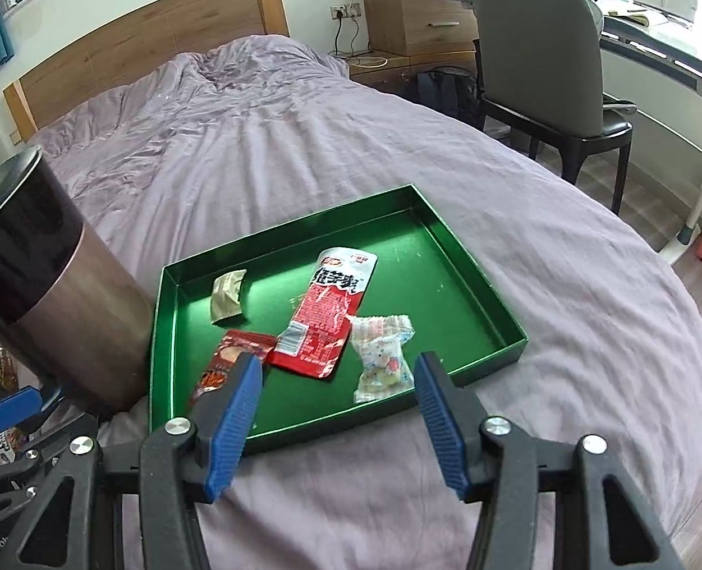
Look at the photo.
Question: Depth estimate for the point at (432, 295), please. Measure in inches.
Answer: 12.1 inches

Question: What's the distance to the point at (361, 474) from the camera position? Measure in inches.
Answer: 8.2 inches

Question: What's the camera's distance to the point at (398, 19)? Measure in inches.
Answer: 49.9 inches

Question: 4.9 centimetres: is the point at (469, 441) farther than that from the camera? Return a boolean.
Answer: True

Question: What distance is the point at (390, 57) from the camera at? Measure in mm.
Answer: 1402 millimetres

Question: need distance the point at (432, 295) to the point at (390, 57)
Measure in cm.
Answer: 155.9 centimetres

